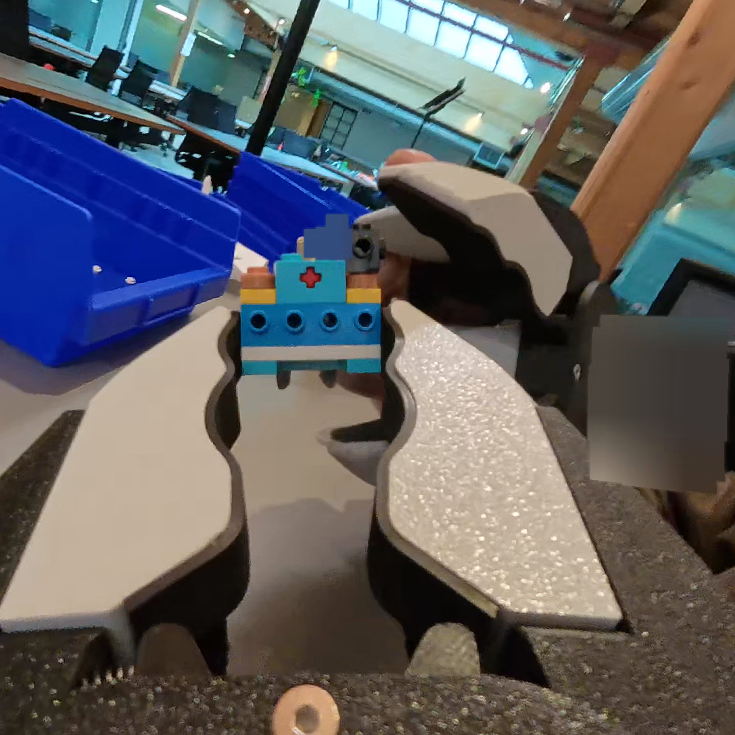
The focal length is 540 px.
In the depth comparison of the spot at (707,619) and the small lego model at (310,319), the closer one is the spot at (707,619).
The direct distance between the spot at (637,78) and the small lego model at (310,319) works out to 590.9 cm.
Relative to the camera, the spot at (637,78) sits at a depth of 495.0 cm.
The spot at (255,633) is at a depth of 22.4 cm.
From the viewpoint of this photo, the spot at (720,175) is 498.8 cm away.
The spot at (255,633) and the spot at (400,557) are 18.2 cm apart.
